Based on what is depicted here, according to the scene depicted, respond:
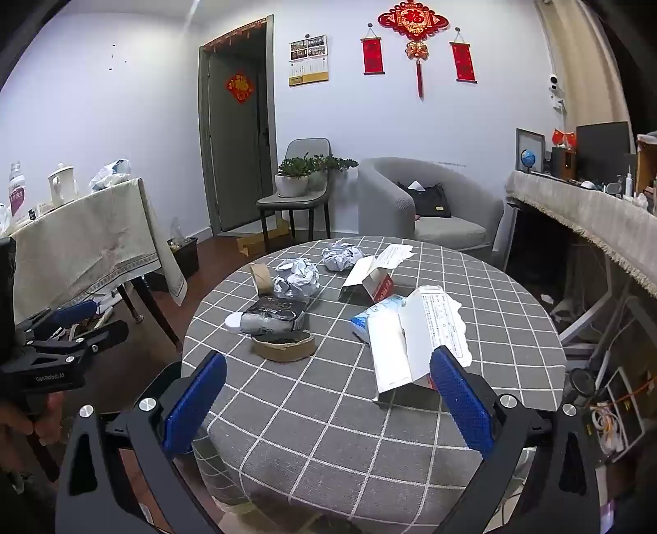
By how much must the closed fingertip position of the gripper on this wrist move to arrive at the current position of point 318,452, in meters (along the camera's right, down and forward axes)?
(-0.008, 0.084, 0.014)

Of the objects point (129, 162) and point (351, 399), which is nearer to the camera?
point (351, 399)

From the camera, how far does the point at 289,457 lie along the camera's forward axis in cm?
13.9

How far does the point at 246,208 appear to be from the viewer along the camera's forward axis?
8.696 feet

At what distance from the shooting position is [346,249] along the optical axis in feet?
1.254

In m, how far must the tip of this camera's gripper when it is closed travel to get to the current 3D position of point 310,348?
0.109

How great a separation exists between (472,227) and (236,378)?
4.131ft

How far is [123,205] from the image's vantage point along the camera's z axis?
1.702 ft

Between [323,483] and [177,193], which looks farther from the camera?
[177,193]

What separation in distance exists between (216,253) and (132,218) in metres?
1.430

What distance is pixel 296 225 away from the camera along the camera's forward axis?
6.570ft

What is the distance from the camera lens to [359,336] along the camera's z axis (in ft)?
0.815

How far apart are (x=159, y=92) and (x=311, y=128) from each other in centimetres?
141.8

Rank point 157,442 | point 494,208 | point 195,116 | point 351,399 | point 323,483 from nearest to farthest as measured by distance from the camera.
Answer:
point 157,442, point 323,483, point 351,399, point 494,208, point 195,116

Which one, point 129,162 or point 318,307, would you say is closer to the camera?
point 318,307

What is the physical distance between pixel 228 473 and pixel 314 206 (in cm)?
142.9

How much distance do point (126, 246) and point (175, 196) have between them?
1.665 metres

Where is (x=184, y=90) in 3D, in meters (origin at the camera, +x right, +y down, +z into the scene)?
(-1.319, -1.722, 1.565)

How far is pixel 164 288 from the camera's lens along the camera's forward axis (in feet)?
4.543

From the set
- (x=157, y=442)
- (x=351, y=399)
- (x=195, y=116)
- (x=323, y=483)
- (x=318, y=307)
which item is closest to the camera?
(x=157, y=442)

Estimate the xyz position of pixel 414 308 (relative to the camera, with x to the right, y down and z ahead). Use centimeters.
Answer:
(6.9, 2.5, 19.4)

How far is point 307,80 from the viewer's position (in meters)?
1.441

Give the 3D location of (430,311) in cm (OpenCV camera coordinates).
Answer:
(7.8, 2.7, 18.0)

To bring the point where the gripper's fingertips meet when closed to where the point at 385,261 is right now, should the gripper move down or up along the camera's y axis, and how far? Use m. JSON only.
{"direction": "up", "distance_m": 0.054}

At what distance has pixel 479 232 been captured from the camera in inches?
42.65

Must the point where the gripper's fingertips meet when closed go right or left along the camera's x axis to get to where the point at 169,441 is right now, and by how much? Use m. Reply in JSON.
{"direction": "left", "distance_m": 0.048}

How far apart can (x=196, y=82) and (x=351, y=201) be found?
1.964 m
